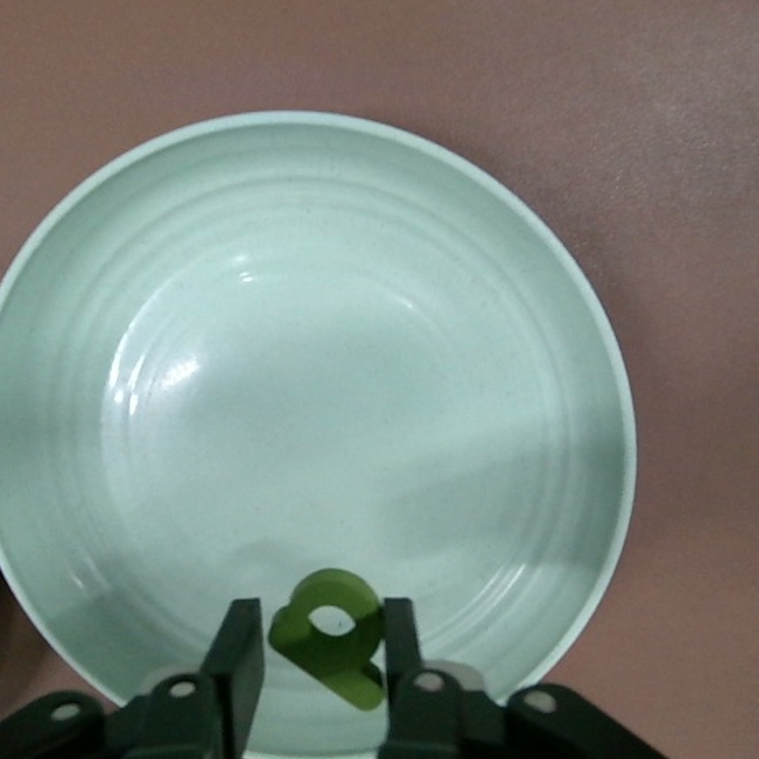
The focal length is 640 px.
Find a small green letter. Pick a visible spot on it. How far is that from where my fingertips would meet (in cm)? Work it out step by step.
Where the fingertips would meet: at (320, 629), depth: about 16.4 cm
Small green letter: at (326, 634), depth: about 14.8 cm
Forward = object depth - fingertip depth = 14.8 - 16.4 = -1.6 cm
Right of the fingertips: about 0.3 cm
Down from the fingertips: about -0.5 cm
Straight-line distance = sqrt(forward^2 + right^2 + down^2) = sqrt((-1.6)^2 + 0.3^2 + (-0.5)^2) = 1.7 cm
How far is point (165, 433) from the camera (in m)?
0.213
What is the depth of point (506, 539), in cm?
20.5
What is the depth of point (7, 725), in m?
0.104
